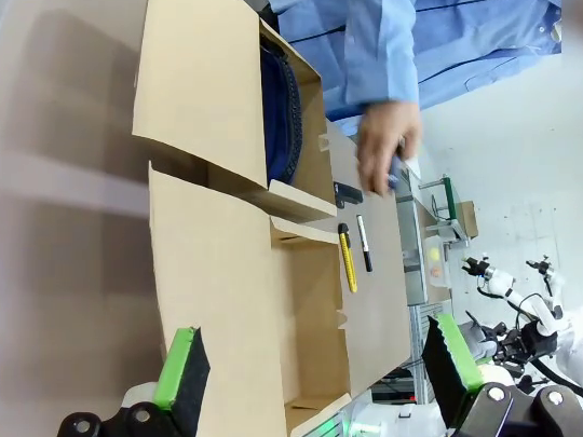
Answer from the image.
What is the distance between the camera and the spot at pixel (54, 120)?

The spot at pixel (54, 120) sits about 28.8 cm away.

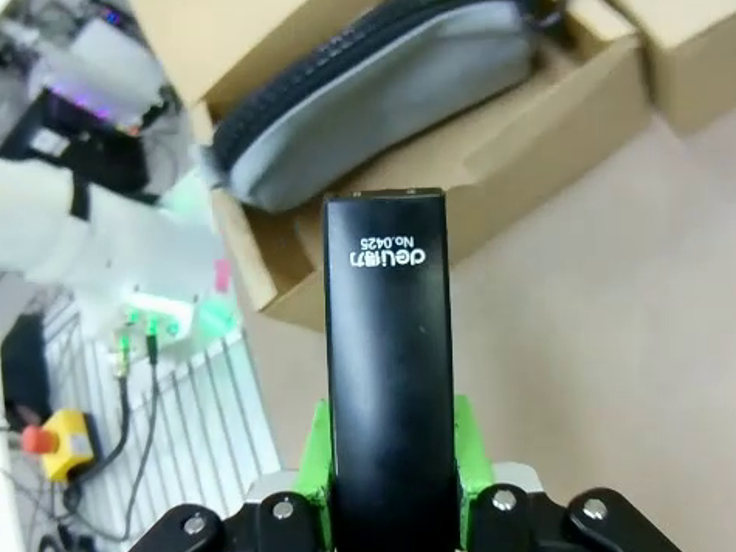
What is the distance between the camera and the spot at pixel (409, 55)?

The spot at pixel (409, 55) sits about 28.5 cm away.

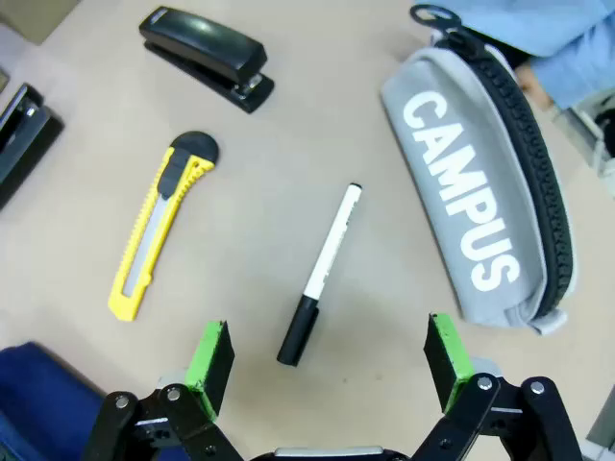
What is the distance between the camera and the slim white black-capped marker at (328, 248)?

The slim white black-capped marker at (328, 248) sits about 24.8 cm away.

